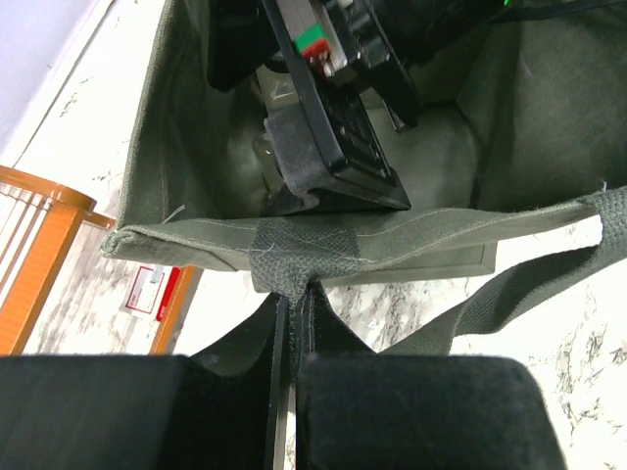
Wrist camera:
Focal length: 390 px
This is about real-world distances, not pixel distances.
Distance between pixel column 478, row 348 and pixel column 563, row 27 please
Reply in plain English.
Just about 28.7 cm.
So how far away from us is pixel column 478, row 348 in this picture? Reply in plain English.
It's 38.4 cm away.
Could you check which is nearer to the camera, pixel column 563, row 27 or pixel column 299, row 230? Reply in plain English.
pixel column 299, row 230
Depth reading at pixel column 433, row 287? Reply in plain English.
Close to 39.7 cm.
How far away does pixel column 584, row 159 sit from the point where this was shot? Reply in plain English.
22.6 cm.
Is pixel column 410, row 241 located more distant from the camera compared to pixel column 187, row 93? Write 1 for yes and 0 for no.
0
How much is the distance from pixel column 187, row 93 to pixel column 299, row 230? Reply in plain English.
~9.8 cm
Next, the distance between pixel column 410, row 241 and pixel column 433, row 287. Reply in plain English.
Best guess: 27.6 cm.
